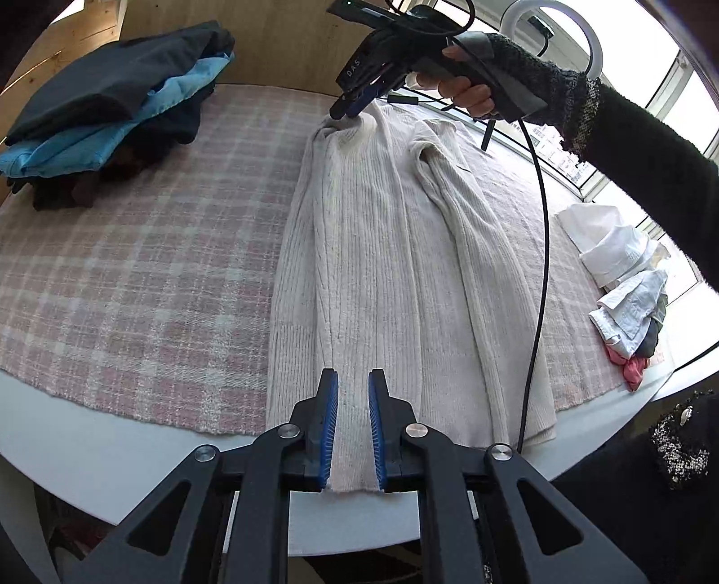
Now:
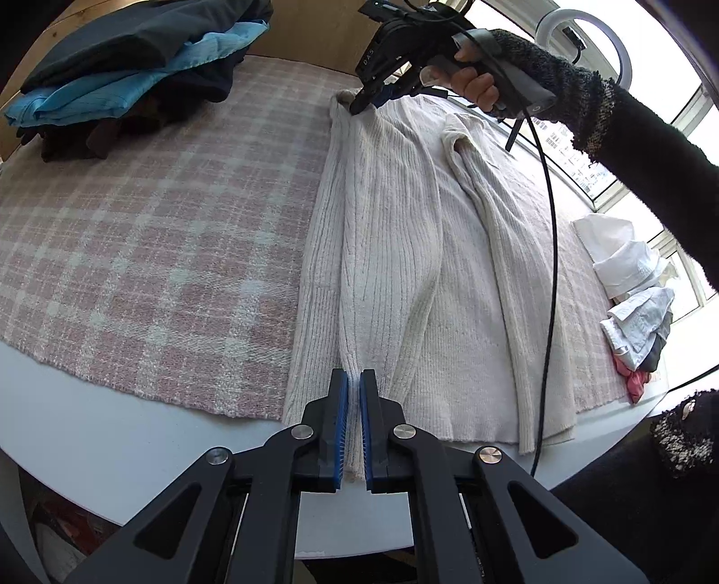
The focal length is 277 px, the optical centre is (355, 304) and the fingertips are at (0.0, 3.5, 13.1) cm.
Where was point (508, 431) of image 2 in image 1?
[481, 437]
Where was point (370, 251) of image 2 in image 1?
[341, 283]
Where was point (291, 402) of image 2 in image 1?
[270, 417]
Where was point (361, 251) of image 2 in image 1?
[333, 284]
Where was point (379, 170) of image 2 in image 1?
[346, 197]
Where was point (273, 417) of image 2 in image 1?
[250, 432]
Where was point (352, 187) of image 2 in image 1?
[321, 217]
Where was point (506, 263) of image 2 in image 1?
[473, 270]
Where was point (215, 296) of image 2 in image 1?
[194, 331]
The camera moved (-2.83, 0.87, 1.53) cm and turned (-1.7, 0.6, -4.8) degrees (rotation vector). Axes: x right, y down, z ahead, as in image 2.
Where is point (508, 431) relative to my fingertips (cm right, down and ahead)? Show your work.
In image 1: (481, 437)
Lens distortion: too large to triangulate
Depth ≈ 16.7 cm
Right of the camera ≈ 11.3 cm
Down from the camera ≈ 9.5 cm
Offset = (right, down, depth) - fingertips = (11.3, 9.5, 16.7) - (0.0, 3.5, 13.1) = (11.3, 6.0, 3.6) cm
If I closed now, would that point be between the fingertips? no
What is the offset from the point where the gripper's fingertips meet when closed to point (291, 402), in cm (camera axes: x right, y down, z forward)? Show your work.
In image 1: (270, 417)
Lens distortion: too large to triangulate
Depth ≈ 13.1 cm
Right of the camera ≈ -3.2 cm
Down from the camera ≈ 5.0 cm
Offset = (right, down, depth) - fingertips = (-3.2, 5.0, 13.1) - (0.0, 3.5, 13.1) = (-3.2, 1.5, 0.0) cm
If I closed now, would that point be between the fingertips? maybe
